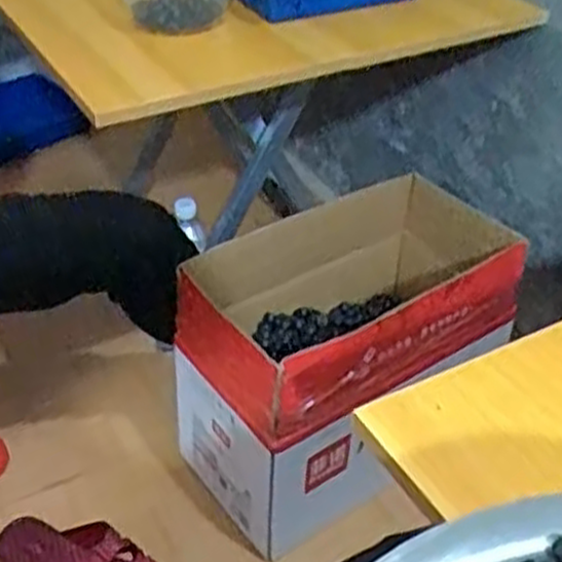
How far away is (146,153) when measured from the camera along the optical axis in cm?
145.4

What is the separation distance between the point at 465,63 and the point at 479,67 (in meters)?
0.035

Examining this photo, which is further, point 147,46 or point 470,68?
point 470,68

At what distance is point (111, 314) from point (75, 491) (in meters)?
0.332

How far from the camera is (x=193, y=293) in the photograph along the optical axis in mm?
930

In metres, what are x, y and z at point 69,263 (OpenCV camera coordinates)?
(-0.236, -0.020, 0.911)

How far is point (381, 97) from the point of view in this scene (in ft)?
4.609

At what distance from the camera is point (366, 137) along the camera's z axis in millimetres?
1514

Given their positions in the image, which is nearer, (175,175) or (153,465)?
(153,465)

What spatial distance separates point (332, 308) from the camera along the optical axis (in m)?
1.159

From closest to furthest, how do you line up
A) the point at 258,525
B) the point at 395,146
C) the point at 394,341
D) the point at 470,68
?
the point at 394,341, the point at 258,525, the point at 470,68, the point at 395,146

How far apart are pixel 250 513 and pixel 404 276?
412mm

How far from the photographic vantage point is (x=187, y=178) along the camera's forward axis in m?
1.570

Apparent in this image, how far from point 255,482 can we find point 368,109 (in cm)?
74.7

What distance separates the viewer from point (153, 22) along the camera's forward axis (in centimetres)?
101.2

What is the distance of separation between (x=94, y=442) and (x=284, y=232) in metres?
0.391

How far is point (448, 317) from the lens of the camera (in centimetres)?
94.4

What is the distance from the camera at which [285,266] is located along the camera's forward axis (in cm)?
105.4

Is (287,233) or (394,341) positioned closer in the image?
(394,341)

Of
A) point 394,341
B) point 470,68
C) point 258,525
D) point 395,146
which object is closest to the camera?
point 394,341

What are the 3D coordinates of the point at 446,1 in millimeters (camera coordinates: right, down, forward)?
(213, -361, 1054)

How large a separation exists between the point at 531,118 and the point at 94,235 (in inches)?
24.88

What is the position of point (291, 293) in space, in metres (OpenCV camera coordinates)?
(0.013, 0.016, 1.092)
